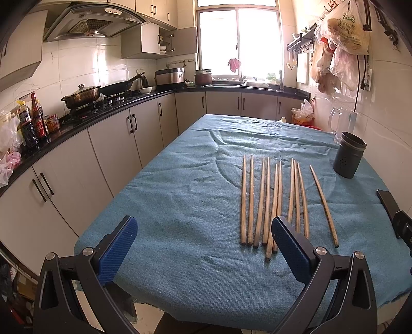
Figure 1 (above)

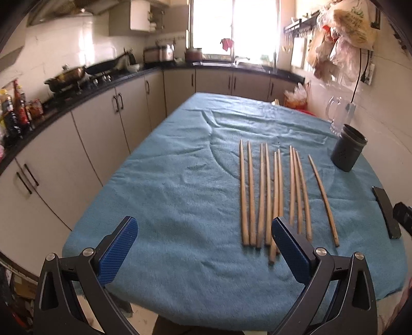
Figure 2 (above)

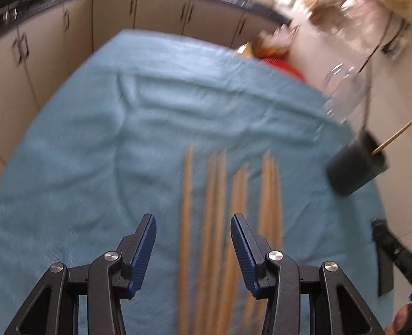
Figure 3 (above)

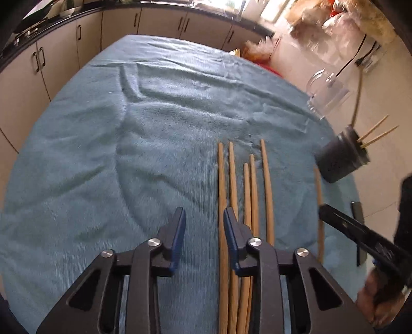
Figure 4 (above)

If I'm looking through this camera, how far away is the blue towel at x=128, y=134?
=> 151 mm
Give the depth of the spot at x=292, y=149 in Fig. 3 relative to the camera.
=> 293 mm
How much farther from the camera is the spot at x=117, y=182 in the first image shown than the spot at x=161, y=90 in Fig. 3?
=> 714 mm
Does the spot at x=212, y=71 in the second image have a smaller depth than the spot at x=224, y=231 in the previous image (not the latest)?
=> no
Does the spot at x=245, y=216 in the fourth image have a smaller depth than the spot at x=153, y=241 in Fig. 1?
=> yes
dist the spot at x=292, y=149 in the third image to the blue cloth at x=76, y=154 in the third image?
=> 309 mm
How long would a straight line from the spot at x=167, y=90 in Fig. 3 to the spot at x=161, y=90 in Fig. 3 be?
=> 10 mm
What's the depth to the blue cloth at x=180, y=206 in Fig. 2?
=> 210 mm
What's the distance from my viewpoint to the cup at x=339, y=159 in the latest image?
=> 202 mm
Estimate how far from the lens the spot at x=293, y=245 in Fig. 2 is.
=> 72 mm
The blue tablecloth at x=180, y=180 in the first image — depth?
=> 302 mm
